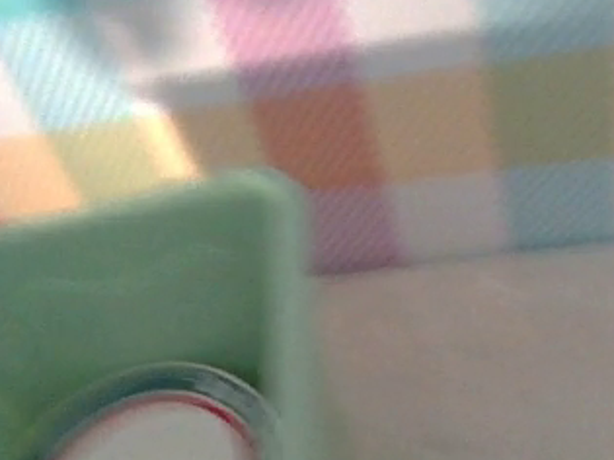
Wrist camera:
In three-dimensional space, how far apart are the surface at (254,24) and the surface at (114,45)? Report lengths in inches. Format: JSON
=> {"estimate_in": 4.2}
Please compare the surface at (505,221) and the surface at (84,236) and say which is nearer to the camera. Format: JSON
=> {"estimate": "surface at (84,236)"}
distance camera the surface at (564,39)
Report lengths in inches. Format: JSON
=> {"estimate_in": 20.2}
Where along the depth axis is the surface at (529,39), counting from the camera? Report lengths in inches. Format: JSON
=> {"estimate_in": 20.4}
need distance the surface at (529,39) to the surface at (84,236)
Report lengths in inches. Format: JSON
=> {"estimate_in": 12.3}
What depth does the camera see the surface at (254,24) at? Report lengths in inches. Format: JSON
=> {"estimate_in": 21.6}
